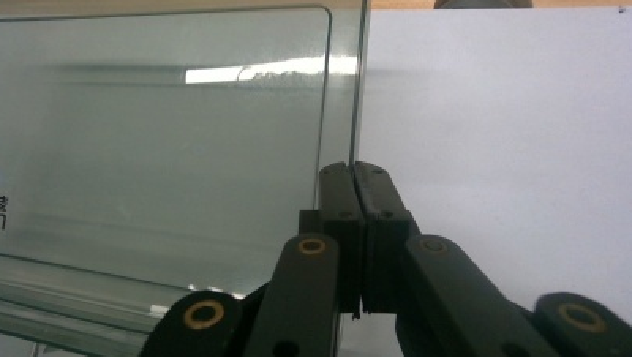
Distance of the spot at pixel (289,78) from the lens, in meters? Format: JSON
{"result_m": 0.173}
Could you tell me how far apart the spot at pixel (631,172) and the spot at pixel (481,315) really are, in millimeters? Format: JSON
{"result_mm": 129}
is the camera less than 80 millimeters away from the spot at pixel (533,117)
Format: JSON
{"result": false}
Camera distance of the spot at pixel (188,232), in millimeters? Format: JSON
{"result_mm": 167}
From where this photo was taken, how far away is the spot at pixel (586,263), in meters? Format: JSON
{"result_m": 0.129}
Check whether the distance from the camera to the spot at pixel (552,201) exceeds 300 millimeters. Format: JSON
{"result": false}
